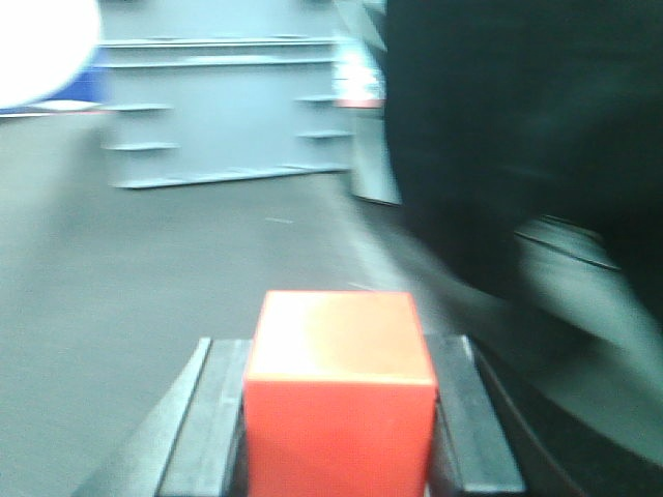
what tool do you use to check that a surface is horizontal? a spirit level
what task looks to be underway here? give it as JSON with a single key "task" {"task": "gripping and moving a block"}
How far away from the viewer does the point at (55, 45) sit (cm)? ~127 cm
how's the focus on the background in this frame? soft and blurry
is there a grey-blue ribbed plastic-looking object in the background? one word Yes
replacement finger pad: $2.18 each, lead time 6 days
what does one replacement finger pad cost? One replacement finger pad costs $2.18.
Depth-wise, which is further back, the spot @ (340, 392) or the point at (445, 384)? The point at (445, 384)
